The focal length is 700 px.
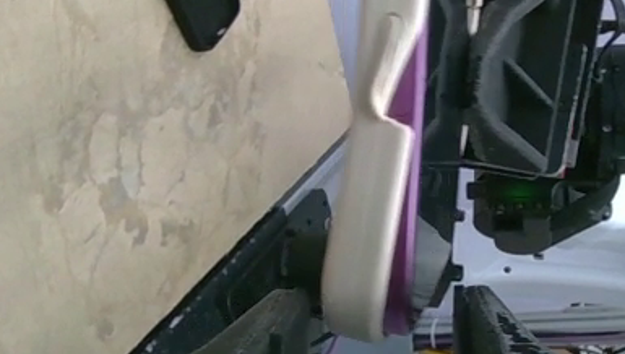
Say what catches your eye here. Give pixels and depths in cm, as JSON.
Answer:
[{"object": "case", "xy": [388, 62], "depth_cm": 11.9}, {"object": "purple phone", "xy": [414, 111], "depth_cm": 12.2}]

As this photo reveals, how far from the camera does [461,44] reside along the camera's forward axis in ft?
0.601

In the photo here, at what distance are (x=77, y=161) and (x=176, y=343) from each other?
13.7cm

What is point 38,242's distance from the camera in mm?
379

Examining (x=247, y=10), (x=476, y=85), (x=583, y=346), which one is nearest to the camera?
(x=476, y=85)

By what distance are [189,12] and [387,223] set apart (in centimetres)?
40.8

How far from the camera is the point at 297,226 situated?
0.614 m

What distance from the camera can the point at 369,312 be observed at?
0.433 ft

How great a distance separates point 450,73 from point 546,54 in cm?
7.8

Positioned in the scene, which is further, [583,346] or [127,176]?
[583,346]

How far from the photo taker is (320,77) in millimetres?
721

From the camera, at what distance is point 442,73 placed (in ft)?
0.574

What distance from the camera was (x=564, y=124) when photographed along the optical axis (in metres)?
0.235

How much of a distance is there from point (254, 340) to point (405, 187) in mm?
38

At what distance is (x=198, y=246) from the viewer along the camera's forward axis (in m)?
0.505

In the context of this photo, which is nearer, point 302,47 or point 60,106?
point 60,106

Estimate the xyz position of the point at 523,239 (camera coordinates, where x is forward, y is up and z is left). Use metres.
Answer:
(0.370, -0.034, -0.116)

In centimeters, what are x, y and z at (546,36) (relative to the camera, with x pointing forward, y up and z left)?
(23.8, 5.0, -8.3)
